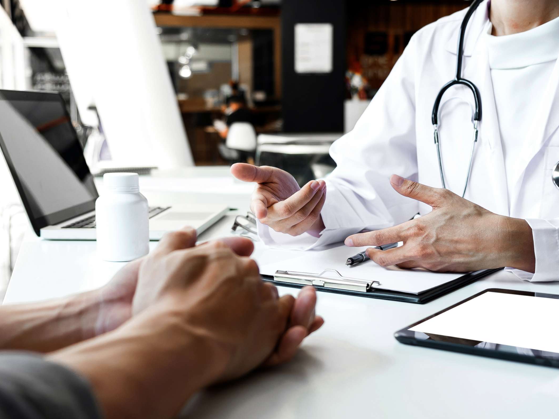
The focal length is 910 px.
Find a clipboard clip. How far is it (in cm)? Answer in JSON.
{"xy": [325, 280], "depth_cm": 96.6}
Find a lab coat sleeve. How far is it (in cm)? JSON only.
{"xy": [369, 166], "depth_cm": 136.5}
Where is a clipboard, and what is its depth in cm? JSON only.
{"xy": [369, 286], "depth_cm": 95.0}
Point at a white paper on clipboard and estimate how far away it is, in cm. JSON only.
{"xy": [352, 272], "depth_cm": 102.4}
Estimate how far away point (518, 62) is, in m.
1.287
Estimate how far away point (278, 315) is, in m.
0.775
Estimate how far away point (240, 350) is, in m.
0.740
